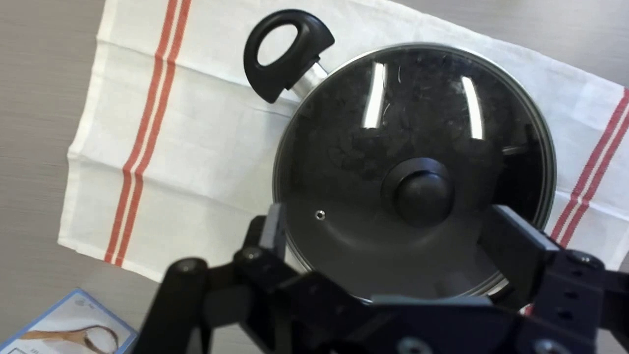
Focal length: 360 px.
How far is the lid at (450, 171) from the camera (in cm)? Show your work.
Real size: about 24.4 cm
Edges: (274, 171), (554, 171)
Apparent size = 554 - 274 = 280 px
Depth = focal length * real size / apparent size = 360 * 24.4 / 280 = 31.4 cm
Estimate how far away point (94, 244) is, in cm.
48.1
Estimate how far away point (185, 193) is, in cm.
46.1
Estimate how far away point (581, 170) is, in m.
0.424
